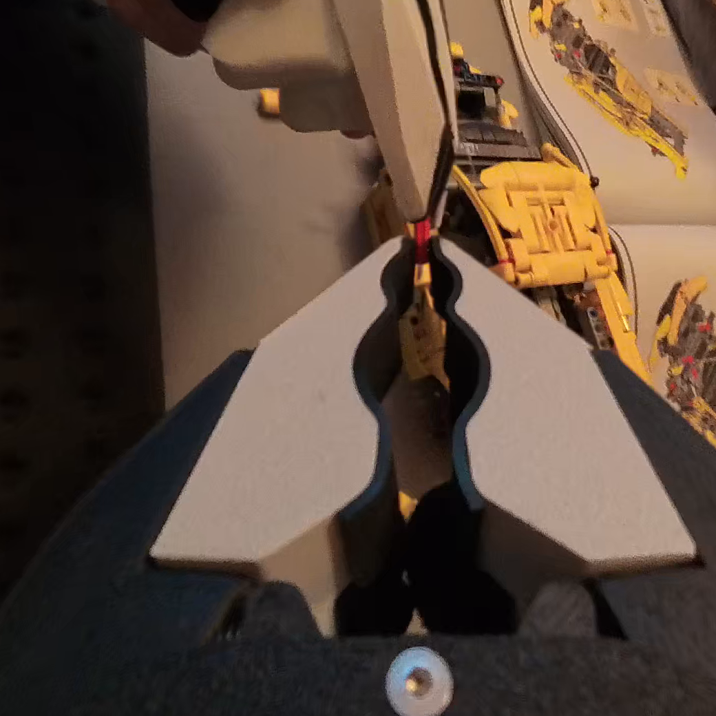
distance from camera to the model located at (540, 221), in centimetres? It's about 24.6 cm away.
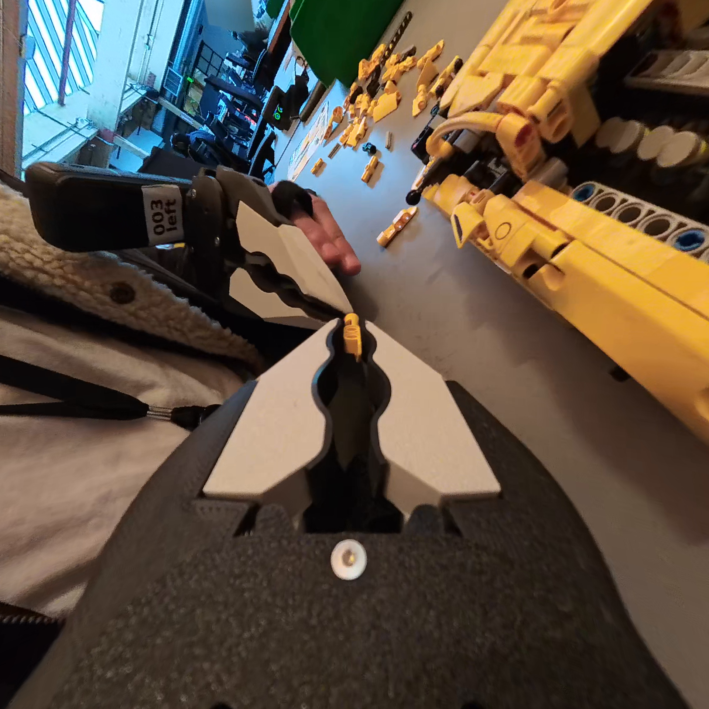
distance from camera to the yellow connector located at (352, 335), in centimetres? It's about 13.1 cm away.
